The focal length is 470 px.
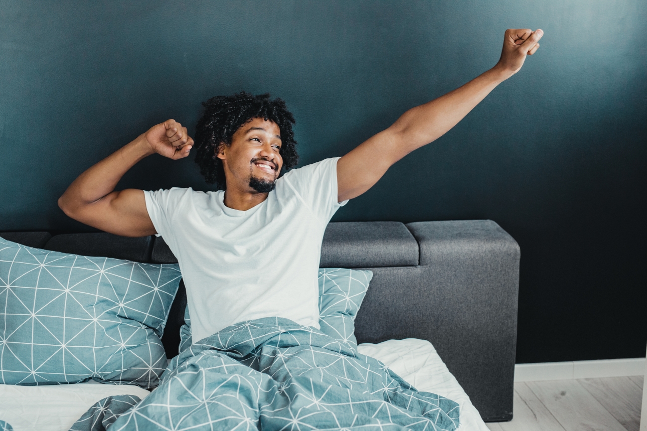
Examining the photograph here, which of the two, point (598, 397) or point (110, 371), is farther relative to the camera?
point (598, 397)

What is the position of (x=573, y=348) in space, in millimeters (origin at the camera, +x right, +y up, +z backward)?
(1153, -613, -2188)

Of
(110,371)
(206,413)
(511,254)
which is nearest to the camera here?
(206,413)

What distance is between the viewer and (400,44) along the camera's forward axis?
1.86 m

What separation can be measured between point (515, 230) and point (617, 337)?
74 centimetres

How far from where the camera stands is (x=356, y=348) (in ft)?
5.00

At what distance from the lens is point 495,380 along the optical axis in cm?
188

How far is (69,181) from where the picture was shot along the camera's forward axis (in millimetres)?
1879

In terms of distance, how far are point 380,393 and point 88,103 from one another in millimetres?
1517

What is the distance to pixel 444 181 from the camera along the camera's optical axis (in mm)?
1987

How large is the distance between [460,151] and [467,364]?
0.86 m

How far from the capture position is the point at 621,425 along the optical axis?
1.86 metres

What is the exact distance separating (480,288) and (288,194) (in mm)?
831

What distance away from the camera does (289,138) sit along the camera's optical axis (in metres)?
1.81

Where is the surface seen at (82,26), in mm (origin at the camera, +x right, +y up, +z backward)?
(-908, 712, -1780)

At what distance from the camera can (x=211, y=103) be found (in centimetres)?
174

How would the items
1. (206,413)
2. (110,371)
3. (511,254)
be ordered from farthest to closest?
(511,254), (110,371), (206,413)

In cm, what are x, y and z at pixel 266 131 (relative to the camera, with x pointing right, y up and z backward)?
(-20, 29, -164)

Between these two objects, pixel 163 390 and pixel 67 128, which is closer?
pixel 163 390

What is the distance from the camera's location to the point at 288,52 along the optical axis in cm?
184

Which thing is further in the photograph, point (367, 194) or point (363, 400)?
point (367, 194)

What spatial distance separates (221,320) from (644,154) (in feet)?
6.12

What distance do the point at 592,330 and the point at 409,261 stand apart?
106 cm
